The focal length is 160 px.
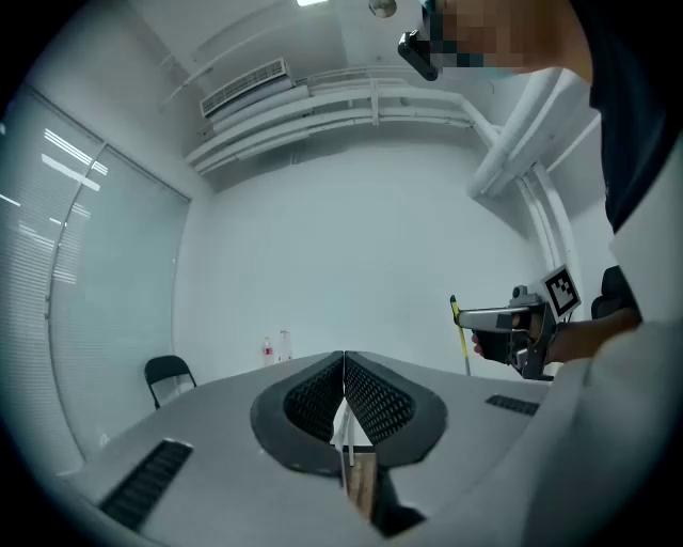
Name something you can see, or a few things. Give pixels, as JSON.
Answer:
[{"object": "knife", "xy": [462, 338]}]

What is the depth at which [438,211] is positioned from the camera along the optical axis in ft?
3.816

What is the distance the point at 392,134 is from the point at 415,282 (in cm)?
166.2

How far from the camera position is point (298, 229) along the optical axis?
1.324 m

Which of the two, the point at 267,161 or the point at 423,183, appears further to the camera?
the point at 267,161

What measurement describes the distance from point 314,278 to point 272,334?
0.558 m

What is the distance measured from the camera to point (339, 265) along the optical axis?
1192mm

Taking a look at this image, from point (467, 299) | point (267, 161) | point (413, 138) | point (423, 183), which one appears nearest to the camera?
point (467, 299)

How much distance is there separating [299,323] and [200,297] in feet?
3.974

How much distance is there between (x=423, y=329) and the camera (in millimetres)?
1003

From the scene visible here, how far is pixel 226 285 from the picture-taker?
1332mm

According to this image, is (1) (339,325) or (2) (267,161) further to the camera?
(2) (267,161)

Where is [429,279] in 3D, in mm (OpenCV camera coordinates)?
(619, 47, 1066)

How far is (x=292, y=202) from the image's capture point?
1.401 m

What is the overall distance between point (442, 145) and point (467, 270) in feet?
4.582

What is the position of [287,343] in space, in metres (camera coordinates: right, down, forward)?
(-0.414, 0.532, 1.119)

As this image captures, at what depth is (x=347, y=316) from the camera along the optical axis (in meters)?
1.105

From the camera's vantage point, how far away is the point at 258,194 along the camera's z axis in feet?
4.955
